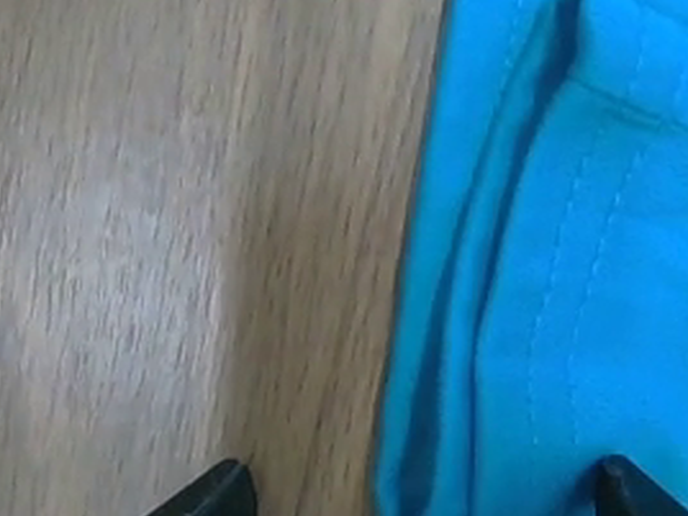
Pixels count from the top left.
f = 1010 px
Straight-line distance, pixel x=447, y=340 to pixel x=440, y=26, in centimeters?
~4.4 cm
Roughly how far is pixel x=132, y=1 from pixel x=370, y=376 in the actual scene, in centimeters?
Approximately 6.2 cm.
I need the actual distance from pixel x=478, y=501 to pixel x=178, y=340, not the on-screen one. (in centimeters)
Roughly 5.1 cm.
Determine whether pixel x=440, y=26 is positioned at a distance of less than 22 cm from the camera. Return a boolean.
true
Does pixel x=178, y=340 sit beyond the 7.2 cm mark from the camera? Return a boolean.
true
